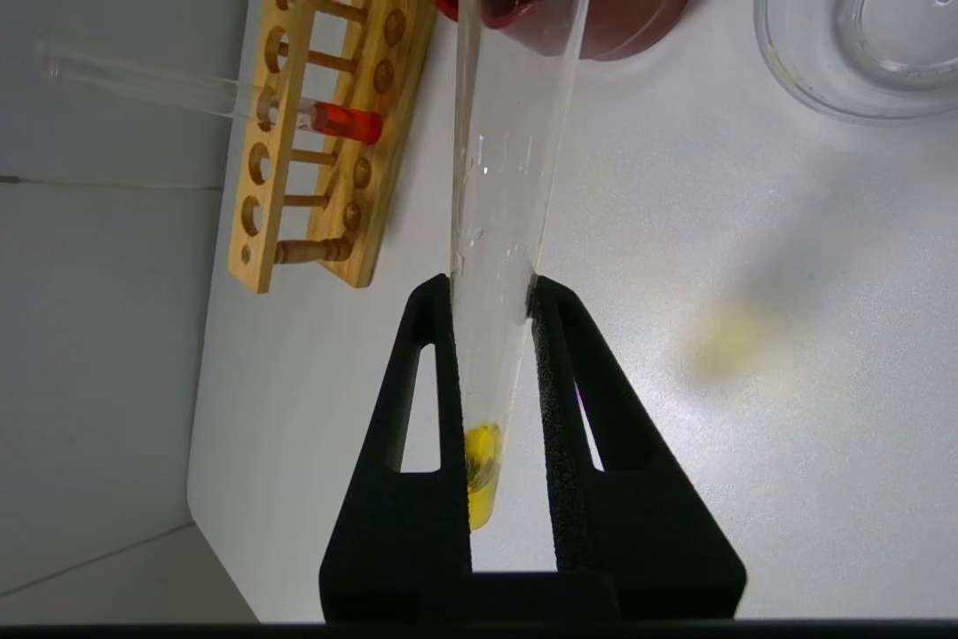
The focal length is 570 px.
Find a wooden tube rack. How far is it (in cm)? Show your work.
Pixel: (379, 65)
Edges: (246, 132), (401, 154)
Size in pixels = sqrt((401 - 246)**2 + (154 - 132)**2) = 157 px
Real size ~ 9.2 cm
Distance from the camera = focal length * real size / size in pixels = 570 * 9.2 / 157 = 33.4 cm
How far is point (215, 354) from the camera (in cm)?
57.8
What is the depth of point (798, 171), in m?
0.216
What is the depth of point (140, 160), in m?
0.475
